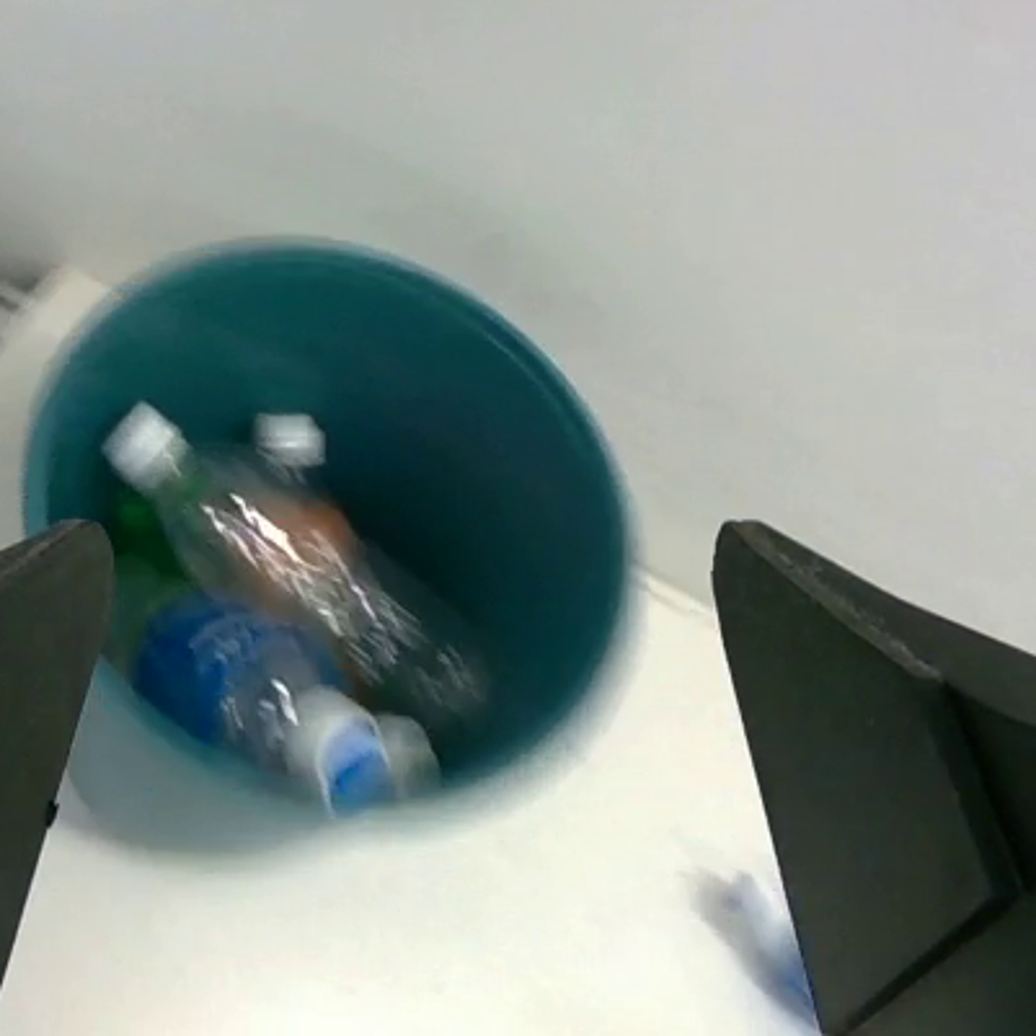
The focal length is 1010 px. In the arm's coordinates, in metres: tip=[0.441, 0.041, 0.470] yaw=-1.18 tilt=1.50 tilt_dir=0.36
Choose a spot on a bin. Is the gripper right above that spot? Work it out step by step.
Bin: pixel (468, 461)
Where the gripper would land: (78, 957)
Gap right in the image ~ 0.130 m
Gap up in the image ~ 0.207 m
Image right, in the arm's axes = (cos(yaw), sin(yaw)) = (cos(-1.18), sin(-1.18)) = (0.381, -0.925)
Image up, in the arm's axes = (-sin(yaw), cos(yaw)) = (0.925, 0.381)
Move = gap right * image right + gap up * image up = 0.130 * (0.381, -0.925) + 0.207 * (0.925, 0.381) = (0.241, -0.041) m
Goal = tip + move = (0.441, 0.041) + (0.241, -0.041) = (0.682, 0.000) m
Length of the move = sqrt(0.241**2 + (-0.041)**2) = 0.244 m
Lined up (within 0.02 m)? 0.244 >= 0.02, so no
